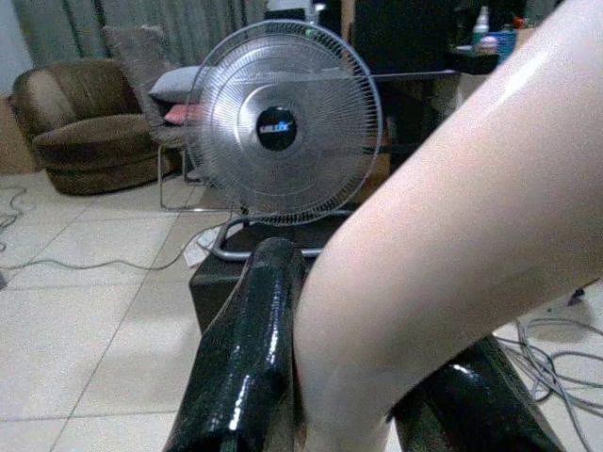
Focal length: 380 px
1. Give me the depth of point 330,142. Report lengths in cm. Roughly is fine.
85 centimeters
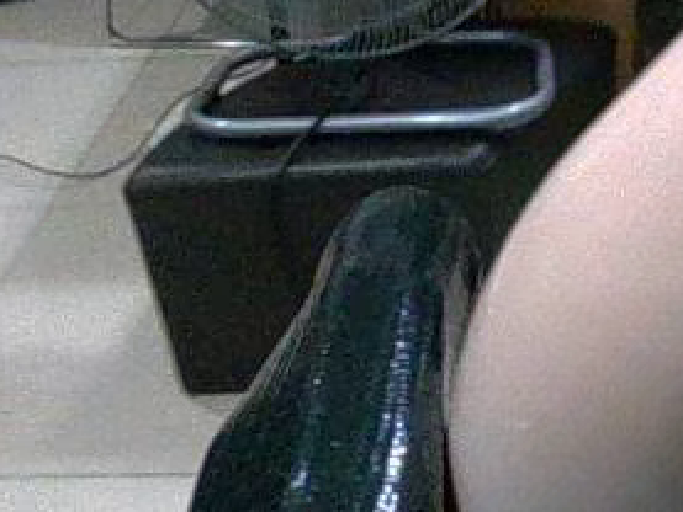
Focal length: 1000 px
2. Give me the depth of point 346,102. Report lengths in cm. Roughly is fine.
107 centimeters
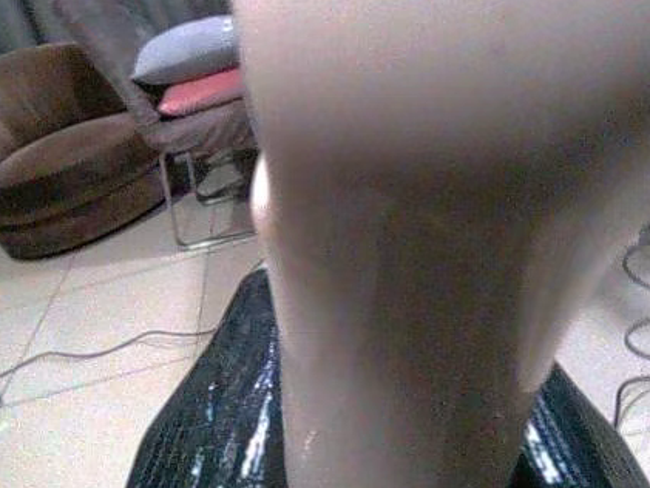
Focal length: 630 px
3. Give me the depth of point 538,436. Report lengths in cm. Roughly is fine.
6 centimeters
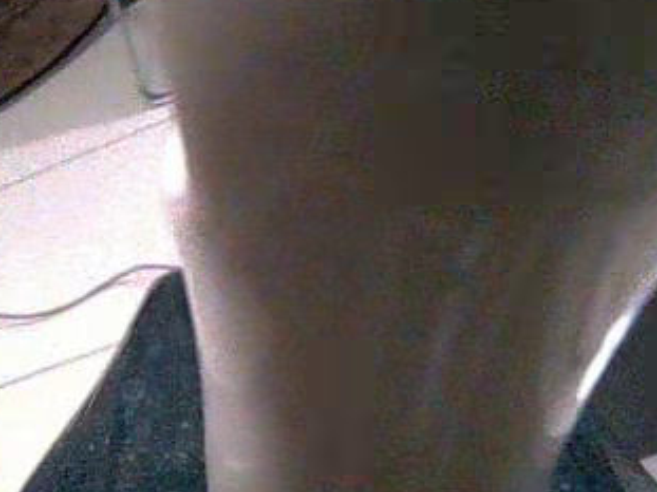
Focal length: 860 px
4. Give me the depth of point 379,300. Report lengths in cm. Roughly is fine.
6 centimeters
